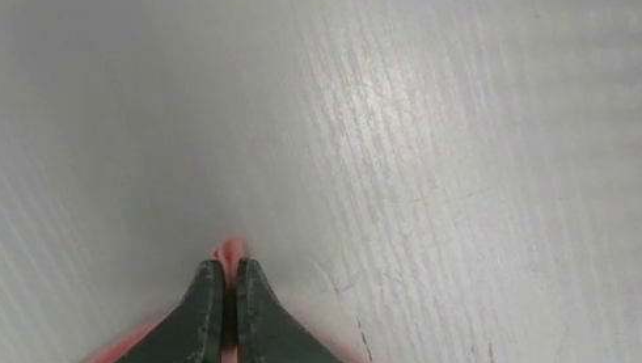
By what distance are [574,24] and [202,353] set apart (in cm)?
11.8

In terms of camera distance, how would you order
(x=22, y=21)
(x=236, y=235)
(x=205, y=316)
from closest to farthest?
(x=205, y=316)
(x=22, y=21)
(x=236, y=235)

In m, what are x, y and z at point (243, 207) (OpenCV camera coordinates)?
(-0.021, 0.007, 0.148)

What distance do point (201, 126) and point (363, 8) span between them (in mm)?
48

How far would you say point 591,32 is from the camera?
147 millimetres

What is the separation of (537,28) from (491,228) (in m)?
0.052

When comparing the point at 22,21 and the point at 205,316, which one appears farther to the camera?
the point at 22,21

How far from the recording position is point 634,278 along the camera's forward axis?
0.169 meters

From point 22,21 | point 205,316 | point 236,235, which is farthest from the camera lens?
point 236,235

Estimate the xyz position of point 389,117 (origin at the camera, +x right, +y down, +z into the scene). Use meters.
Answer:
(0.016, -0.016, 0.147)

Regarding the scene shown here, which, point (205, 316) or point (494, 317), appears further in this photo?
point (494, 317)

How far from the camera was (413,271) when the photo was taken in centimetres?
16.0

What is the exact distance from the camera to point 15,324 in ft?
0.488

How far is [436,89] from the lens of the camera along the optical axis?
0.480 ft

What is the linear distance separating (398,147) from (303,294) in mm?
48

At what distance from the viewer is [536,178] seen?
0.514ft

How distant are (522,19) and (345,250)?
7.1 centimetres

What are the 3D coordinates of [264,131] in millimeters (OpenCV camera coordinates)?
(-15, -12, 143)

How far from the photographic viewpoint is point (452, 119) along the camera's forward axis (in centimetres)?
14.9

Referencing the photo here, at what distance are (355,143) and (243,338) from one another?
7.1 cm

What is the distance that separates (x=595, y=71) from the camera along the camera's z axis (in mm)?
150

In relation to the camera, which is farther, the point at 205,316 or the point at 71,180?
the point at 71,180

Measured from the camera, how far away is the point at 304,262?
0.508ft
